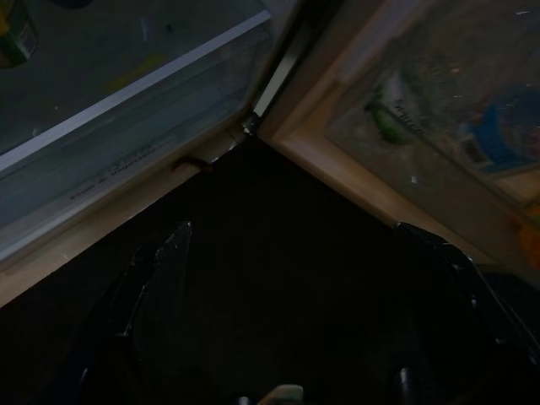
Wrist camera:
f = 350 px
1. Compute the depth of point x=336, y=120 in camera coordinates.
Depth: 22.3in.
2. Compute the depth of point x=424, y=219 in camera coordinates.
Depth: 28.3in.
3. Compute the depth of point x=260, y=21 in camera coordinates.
Depth: 15.4in.
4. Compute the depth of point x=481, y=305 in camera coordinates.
Depth: 2.7in.
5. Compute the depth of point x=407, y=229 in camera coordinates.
Depth: 4.0in.
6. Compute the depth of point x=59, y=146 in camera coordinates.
Depth: 14.2in.
